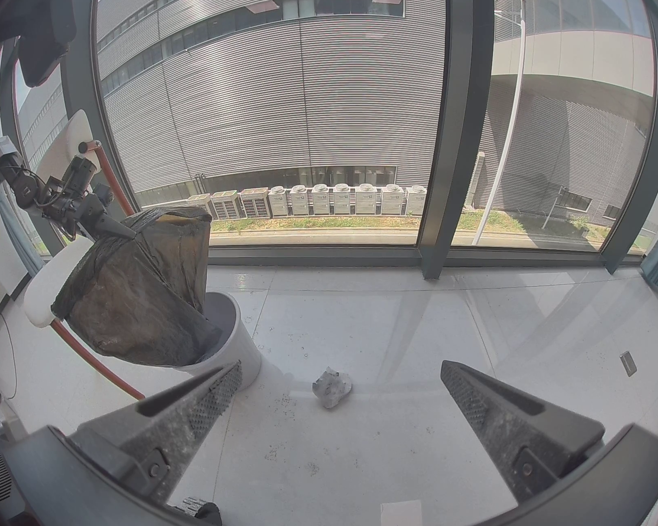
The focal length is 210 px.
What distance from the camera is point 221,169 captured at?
76.4cm

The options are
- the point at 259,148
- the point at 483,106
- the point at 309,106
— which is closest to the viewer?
the point at 483,106

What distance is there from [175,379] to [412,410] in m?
0.738

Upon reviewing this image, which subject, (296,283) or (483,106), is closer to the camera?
(483,106)

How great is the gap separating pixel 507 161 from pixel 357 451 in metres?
1.108

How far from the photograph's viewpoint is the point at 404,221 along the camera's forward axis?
0.856 meters

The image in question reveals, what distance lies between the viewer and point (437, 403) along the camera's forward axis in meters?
0.475

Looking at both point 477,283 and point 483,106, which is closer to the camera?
point 483,106

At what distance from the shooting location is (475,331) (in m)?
0.628

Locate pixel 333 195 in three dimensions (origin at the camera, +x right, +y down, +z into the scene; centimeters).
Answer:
(1.4, -26.5, 81.2)

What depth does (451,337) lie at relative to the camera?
2.052 feet

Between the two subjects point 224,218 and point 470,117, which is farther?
point 224,218

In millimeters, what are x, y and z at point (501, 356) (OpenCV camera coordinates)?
(578, 316, 539)

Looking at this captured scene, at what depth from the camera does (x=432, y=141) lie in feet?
2.072

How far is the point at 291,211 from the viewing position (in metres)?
0.872

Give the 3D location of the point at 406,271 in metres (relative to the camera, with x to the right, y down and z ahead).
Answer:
(0.338, 0.035, 0.882)

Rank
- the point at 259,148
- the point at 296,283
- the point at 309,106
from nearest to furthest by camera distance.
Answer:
the point at 309,106 → the point at 259,148 → the point at 296,283

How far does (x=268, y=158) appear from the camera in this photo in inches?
28.77

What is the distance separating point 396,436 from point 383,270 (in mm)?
624

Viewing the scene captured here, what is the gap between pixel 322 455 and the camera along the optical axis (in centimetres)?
41.2

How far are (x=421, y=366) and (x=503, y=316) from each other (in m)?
0.422

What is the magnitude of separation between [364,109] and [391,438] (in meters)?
0.972

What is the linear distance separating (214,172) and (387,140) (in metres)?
0.686
